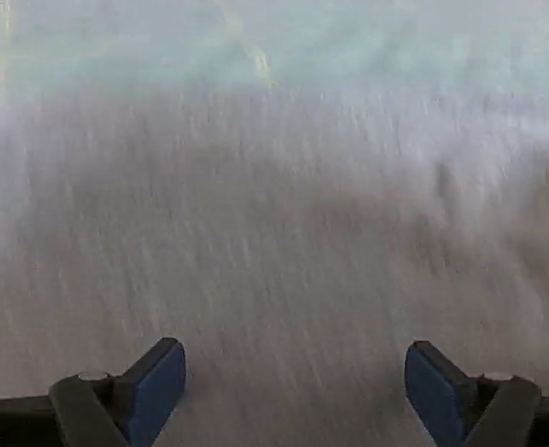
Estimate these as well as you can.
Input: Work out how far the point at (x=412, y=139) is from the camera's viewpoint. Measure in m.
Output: Looks like 0.257 meters.
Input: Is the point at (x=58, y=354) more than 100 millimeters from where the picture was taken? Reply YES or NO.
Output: YES
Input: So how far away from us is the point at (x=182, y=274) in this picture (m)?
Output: Roughly 0.183 meters from the viewpoint.
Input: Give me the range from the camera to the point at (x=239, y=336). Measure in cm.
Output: Approximately 16.9 centimeters.
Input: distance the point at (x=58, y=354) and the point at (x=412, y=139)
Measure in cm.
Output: roughly 18.8 centimeters
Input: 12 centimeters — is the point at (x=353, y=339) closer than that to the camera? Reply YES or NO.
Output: NO
